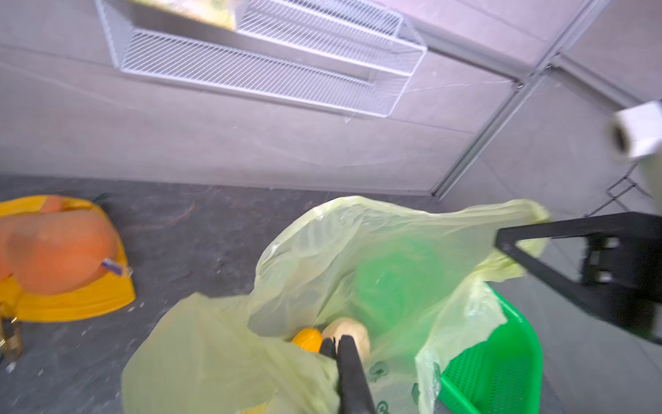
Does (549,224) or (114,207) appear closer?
(549,224)

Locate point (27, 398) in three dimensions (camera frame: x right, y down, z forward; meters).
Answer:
(-0.382, 0.226, 0.338)

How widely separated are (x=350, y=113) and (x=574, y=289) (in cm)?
53.6

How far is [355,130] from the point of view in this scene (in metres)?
0.66

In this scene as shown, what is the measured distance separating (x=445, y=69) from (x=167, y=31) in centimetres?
55.8

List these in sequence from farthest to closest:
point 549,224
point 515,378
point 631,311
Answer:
point 515,378, point 549,224, point 631,311

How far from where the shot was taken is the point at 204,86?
50.0cm

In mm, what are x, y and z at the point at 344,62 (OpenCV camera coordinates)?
(27, -271, 526)

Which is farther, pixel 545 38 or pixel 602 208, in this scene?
pixel 545 38

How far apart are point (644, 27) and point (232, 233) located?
2.984 ft

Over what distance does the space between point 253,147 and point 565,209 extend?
29.64 inches

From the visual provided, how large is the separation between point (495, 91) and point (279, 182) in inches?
24.57

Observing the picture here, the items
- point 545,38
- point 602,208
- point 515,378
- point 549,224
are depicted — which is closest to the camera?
point 549,224

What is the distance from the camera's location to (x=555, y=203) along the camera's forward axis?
0.63 metres

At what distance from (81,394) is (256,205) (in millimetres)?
399

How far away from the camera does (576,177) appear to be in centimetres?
58.8

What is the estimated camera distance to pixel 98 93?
464 millimetres

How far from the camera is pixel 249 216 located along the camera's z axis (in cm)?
61.0

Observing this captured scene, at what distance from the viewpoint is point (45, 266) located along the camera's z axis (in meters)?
0.36

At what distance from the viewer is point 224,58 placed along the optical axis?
17.06 inches

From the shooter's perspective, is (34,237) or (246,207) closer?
(34,237)

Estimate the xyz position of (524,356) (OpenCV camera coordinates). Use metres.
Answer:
(0.400, 0.289, 0.527)

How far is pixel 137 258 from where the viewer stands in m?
0.48
